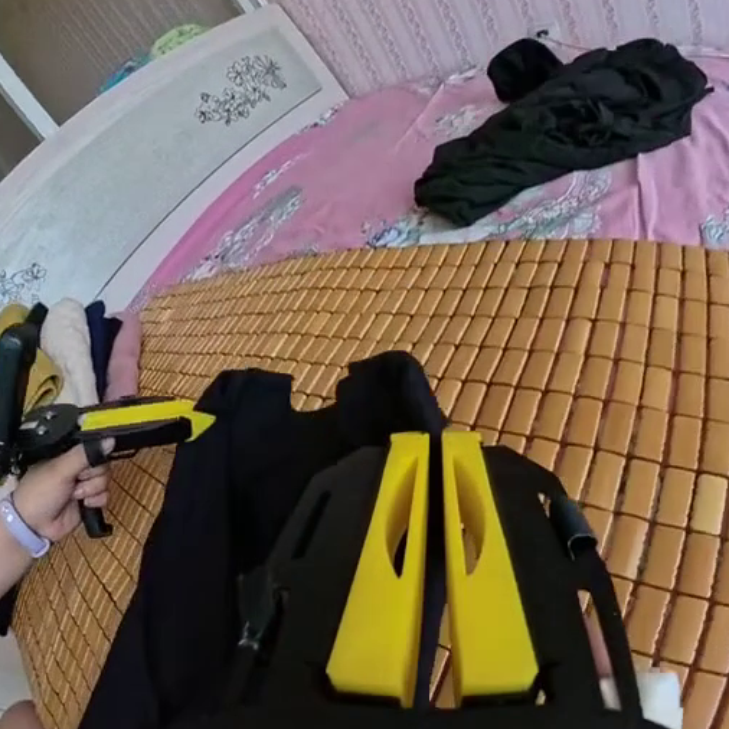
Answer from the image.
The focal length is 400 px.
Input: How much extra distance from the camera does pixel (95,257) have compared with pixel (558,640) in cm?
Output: about 92.7 cm
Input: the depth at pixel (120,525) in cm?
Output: about 51.0 cm
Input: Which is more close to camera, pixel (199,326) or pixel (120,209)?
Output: pixel (199,326)
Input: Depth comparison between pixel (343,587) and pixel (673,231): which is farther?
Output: pixel (673,231)
